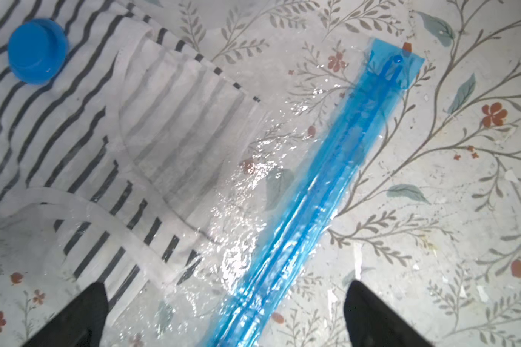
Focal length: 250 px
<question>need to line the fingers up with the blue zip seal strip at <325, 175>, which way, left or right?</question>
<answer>right</answer>
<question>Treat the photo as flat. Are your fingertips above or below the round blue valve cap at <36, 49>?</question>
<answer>below</answer>
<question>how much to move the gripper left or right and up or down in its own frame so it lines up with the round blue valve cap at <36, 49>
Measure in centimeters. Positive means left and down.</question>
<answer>(15.2, -6.4)</answer>
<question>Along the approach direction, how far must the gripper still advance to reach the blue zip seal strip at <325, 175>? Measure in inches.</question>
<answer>3.7</answer>
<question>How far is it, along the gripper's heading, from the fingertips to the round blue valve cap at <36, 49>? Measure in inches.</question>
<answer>6.1</answer>
